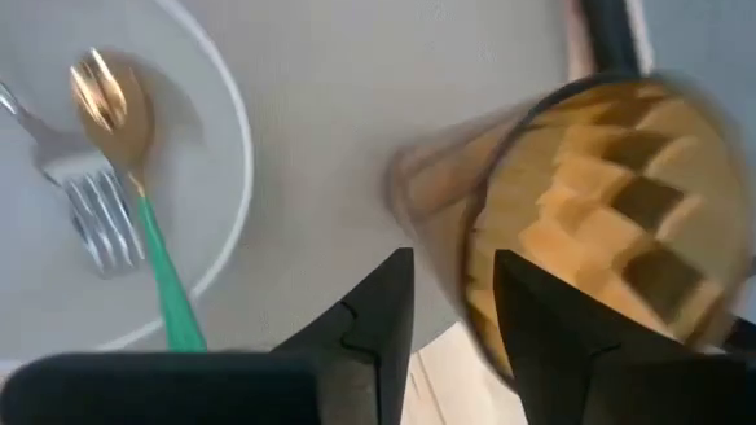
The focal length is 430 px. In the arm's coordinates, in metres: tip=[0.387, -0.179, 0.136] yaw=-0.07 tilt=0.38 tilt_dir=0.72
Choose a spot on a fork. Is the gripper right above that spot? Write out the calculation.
Fork: at (70, 161)
Spot straight below the gripper: (369, 204)
Gap right in the image ≈ -0.140 m
Gap up in the image ≈ 0.024 m
Image right, in the arm's axes = (cos(yaw), sin(yaw)) = (cos(-0.07), sin(-0.07)) = (0.998, -0.070)
Image up, in the arm's axes = (-sin(yaw), cos(yaw)) = (0.070, 0.998)
Move = gap right * image right + gap up * image up = -0.140 * (0.998, -0.070) + 0.024 * (0.070, 0.998) = (-0.138, 0.034) m
New position = tip + move = (0.387, -0.179) + (-0.138, 0.034) = (0.249, -0.145) m
Length of the move = sqrt((-0.138)^2 + 0.034^2) = 0.142 m
Lined up (within 0.02 m)? 0.142 >= 0.02, so no
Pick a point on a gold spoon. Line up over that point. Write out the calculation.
Gold spoon: at (110, 96)
Spot straight below the gripper: (369, 204)
Gap right in the image ≈ -0.123 m
Gap up in the image ≈ 0.055 m
Image right, in the arm's axes = (cos(yaw), sin(yaw)) = (cos(-0.07), sin(-0.07)) = (0.998, -0.070)
Image up, in the arm's axes = (-sin(yaw), cos(yaw)) = (0.070, 0.998)
Move = gap right * image right + gap up * image up = -0.123 * (0.998, -0.070) + 0.055 * (0.070, 0.998) = (-0.119, 0.064) m
New position = tip + move = (0.387, -0.179) + (-0.119, 0.064) = (0.268, -0.115) m
Length of the move = sqrt((-0.119)^2 + 0.064^2) = 0.135 m
Lined up already (within 0.02 m)? 0.135 >= 0.02, so no
